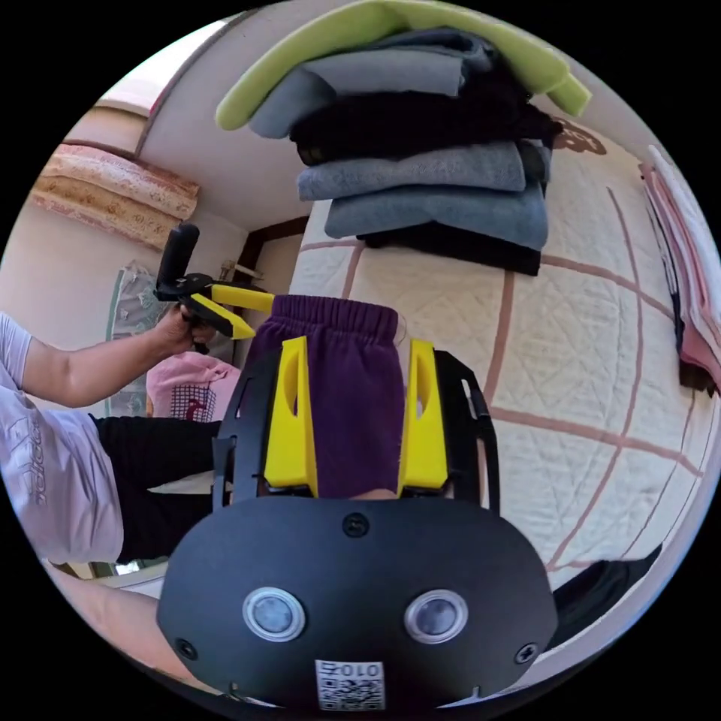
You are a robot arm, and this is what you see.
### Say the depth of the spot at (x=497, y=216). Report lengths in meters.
0.118 meters or so.

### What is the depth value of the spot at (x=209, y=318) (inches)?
Roughly 7.4 inches.

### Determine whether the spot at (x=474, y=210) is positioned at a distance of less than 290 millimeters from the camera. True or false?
True

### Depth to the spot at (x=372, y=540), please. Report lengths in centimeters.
Roughly 4.3 centimeters from the viewpoint.

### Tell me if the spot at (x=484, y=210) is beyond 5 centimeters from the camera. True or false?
True

